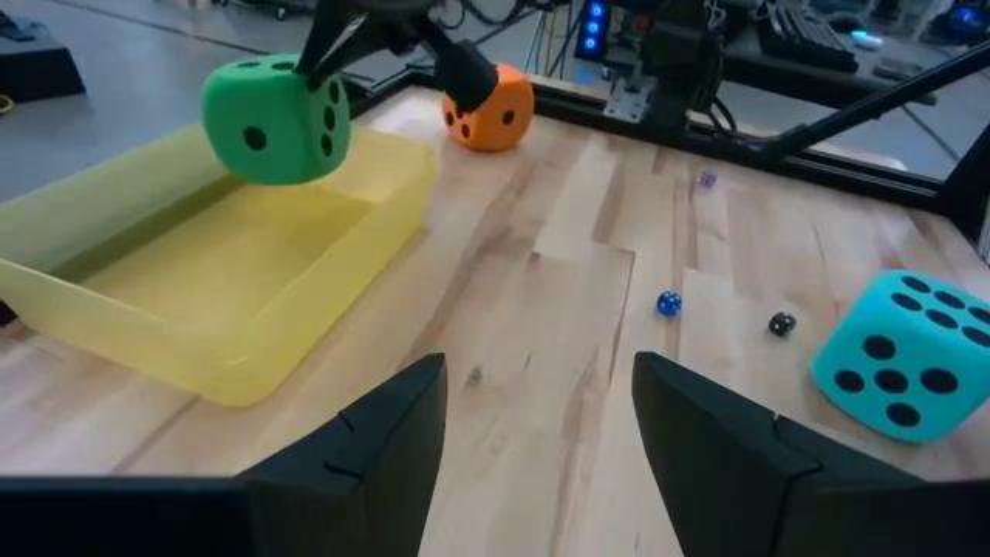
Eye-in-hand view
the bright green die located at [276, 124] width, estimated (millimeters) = 101
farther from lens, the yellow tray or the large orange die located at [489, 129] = large orange die
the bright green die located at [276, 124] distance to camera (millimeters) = 348
